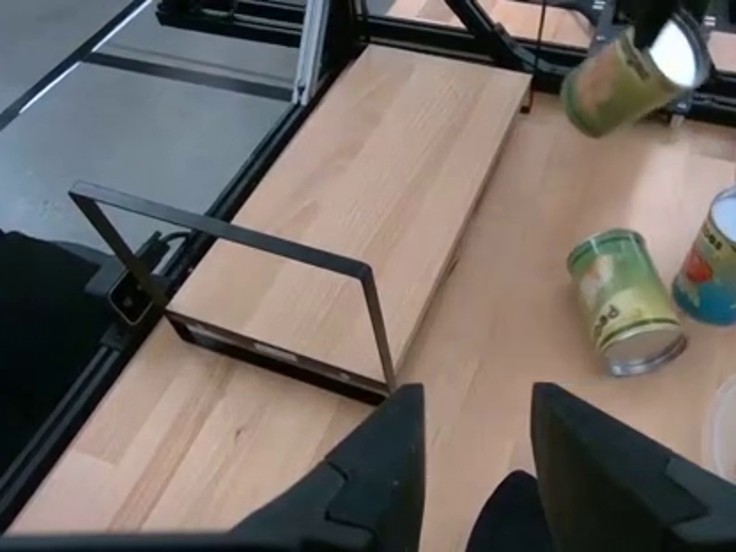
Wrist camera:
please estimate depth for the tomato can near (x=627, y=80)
About 445 mm
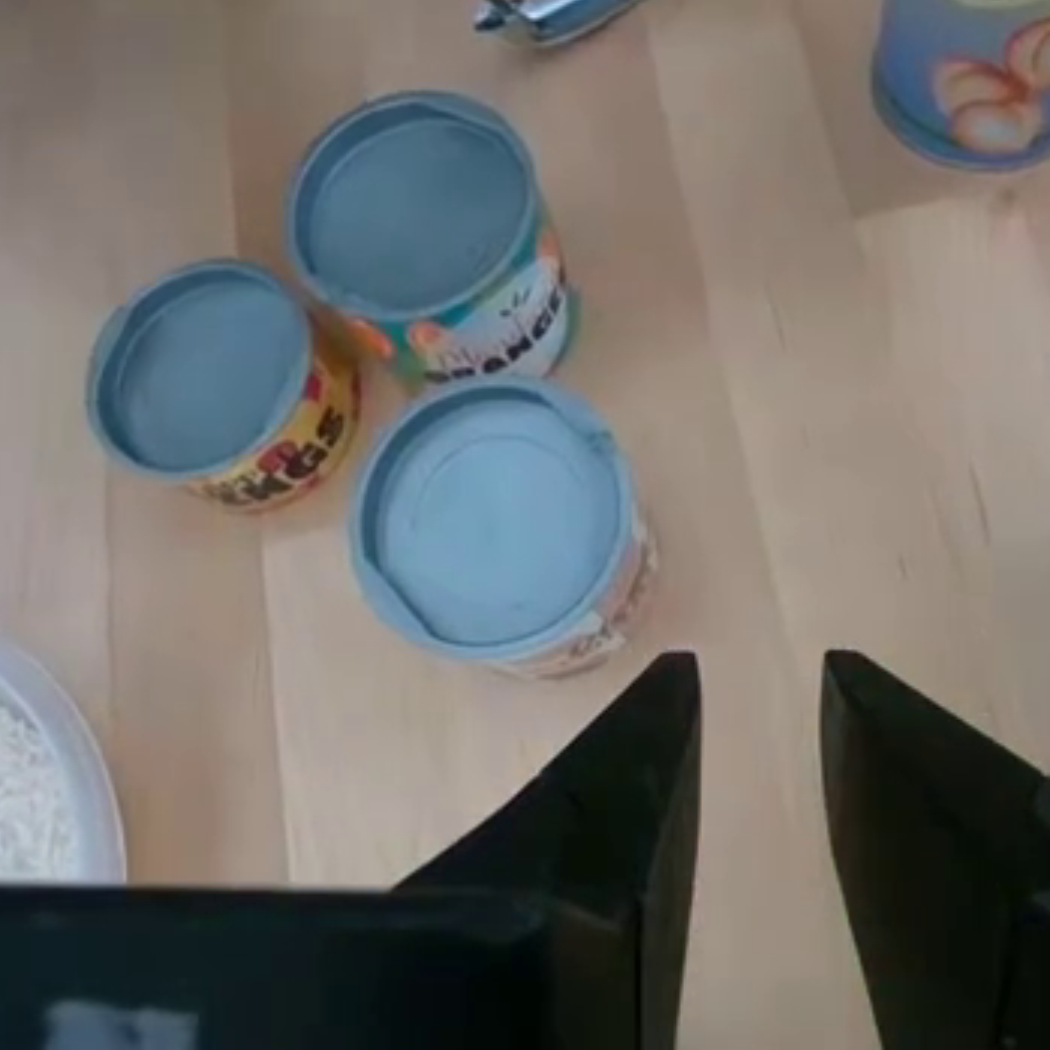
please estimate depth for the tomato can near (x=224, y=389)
About 264 mm
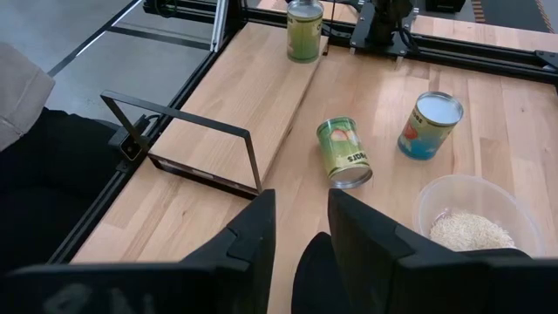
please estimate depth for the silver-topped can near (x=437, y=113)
About 417 mm
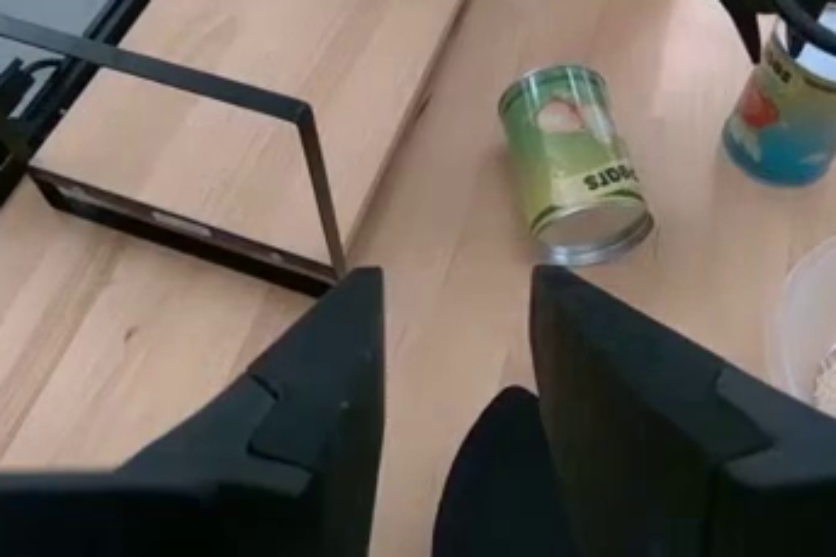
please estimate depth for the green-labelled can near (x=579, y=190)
About 414 mm
